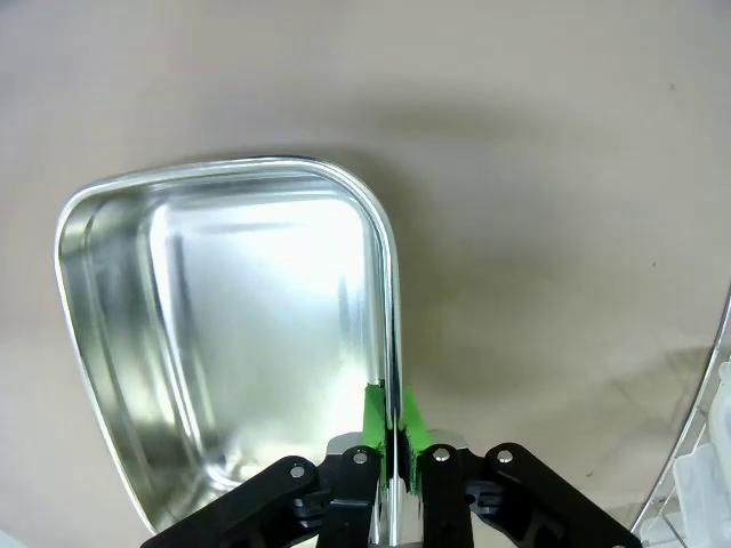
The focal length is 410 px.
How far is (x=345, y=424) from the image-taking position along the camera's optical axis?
0.604 feet

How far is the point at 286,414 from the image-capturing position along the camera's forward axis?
0.18 meters

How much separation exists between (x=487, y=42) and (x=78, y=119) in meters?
0.20

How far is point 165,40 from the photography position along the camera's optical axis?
5.98 inches

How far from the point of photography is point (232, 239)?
16.4 centimetres

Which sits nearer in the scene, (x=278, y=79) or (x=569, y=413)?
(x=278, y=79)

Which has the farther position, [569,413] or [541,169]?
[569,413]

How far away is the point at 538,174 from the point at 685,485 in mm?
141

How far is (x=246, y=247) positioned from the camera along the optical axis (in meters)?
0.17

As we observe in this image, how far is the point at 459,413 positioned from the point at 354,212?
0.352 feet

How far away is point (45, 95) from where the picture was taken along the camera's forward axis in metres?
0.16

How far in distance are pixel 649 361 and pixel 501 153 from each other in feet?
0.42

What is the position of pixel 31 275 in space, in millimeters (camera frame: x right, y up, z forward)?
(-204, 6, 193)

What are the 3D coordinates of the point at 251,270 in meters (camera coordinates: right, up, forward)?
(-0.047, 0.007, 0.167)

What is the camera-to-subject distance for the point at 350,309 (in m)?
0.17

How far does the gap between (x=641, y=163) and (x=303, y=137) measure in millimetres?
148

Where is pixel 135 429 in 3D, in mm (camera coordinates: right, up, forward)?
(-108, -68, 166)

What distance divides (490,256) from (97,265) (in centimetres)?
16.8

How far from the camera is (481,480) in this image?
9.6cm

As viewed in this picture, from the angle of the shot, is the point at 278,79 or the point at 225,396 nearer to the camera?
the point at 278,79

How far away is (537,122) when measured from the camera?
0.492ft
